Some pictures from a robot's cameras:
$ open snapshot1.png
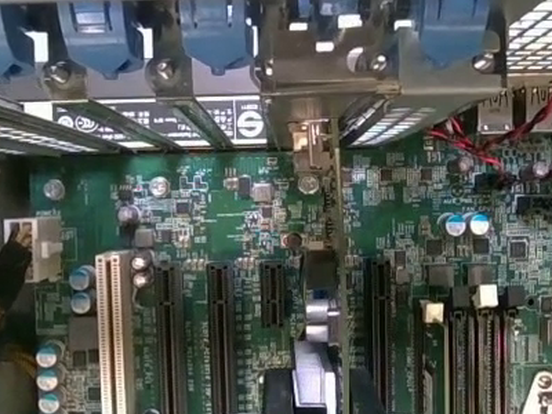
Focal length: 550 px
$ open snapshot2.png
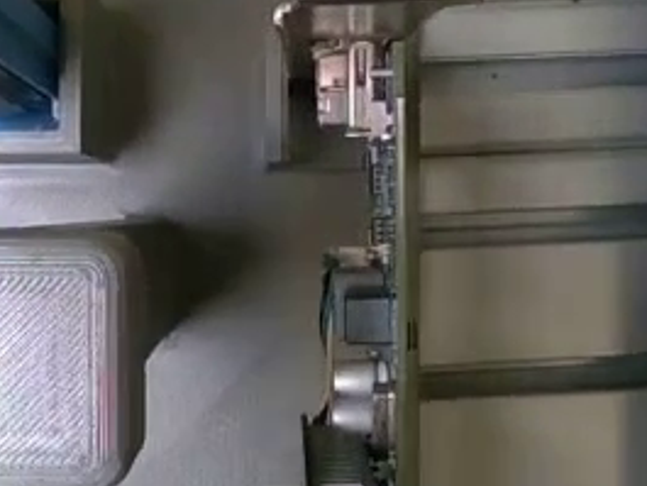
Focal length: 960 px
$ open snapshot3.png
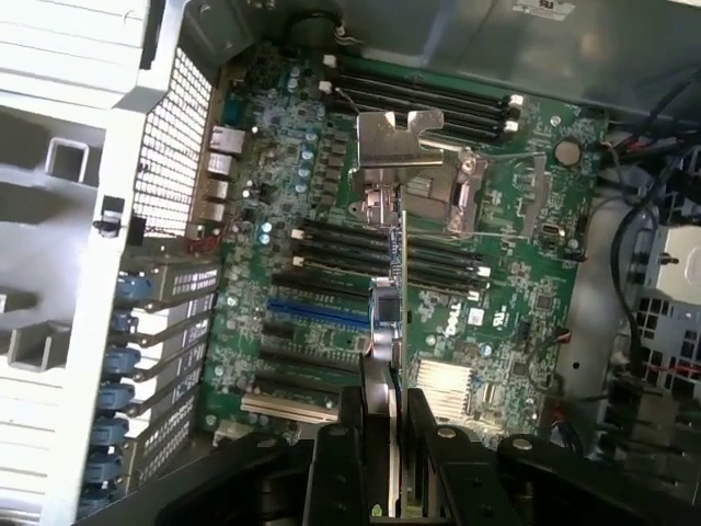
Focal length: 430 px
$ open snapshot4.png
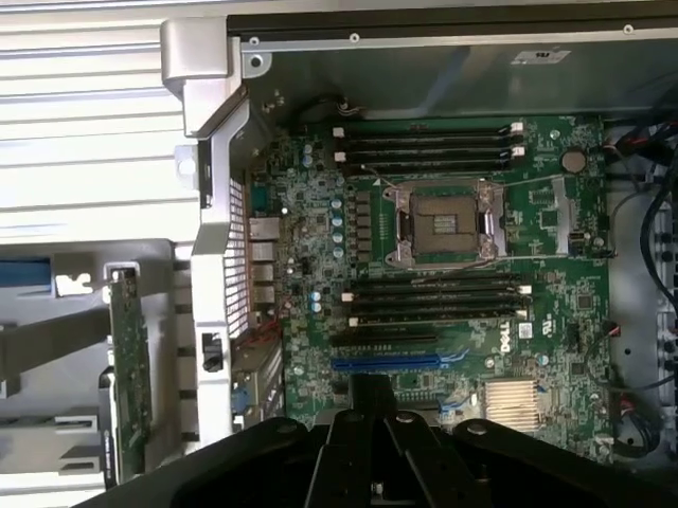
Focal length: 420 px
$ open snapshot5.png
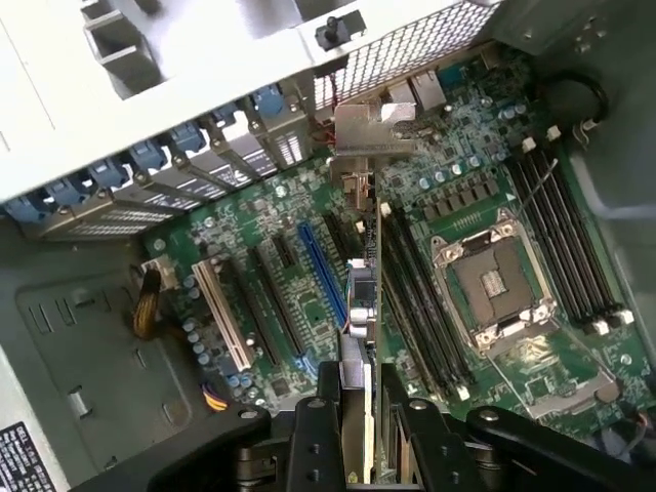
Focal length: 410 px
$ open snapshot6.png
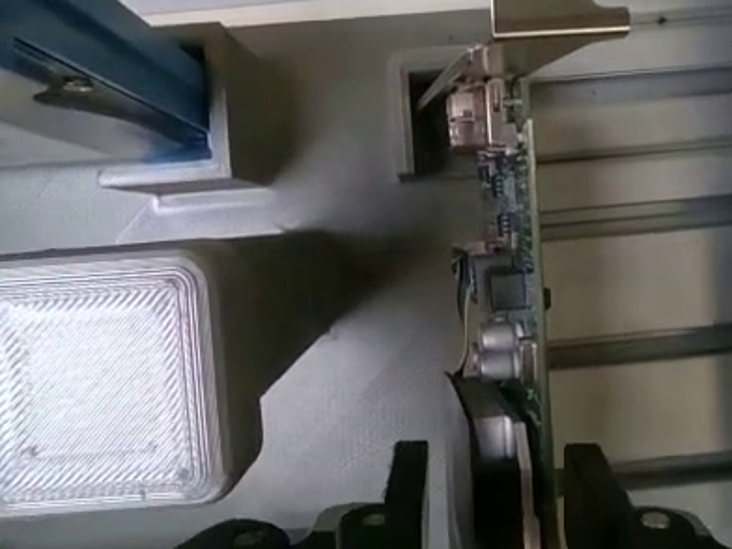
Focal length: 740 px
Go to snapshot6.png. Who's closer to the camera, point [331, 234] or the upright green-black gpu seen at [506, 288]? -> The upright green-black gpu seen at [506, 288].
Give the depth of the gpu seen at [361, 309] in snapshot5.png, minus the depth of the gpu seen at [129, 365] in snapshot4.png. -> -0.171 m.
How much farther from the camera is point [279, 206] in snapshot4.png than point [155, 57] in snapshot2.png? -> 0.116 m.
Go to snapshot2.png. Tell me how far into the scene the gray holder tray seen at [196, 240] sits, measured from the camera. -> 0.239 m.
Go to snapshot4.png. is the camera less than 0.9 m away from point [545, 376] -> Yes.
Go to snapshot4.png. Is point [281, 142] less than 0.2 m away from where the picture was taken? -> No.
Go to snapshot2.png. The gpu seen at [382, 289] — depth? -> 0.147 m.
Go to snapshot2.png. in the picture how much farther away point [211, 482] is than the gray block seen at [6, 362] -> 0.139 m.
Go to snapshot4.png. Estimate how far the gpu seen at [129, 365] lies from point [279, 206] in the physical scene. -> 0.171 m.
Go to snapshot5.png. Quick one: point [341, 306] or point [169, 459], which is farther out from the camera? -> Point [341, 306].
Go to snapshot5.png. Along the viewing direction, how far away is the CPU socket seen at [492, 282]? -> 0.306 m.
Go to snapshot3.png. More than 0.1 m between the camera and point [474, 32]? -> Yes.
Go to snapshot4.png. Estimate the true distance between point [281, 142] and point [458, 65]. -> 0.159 m.
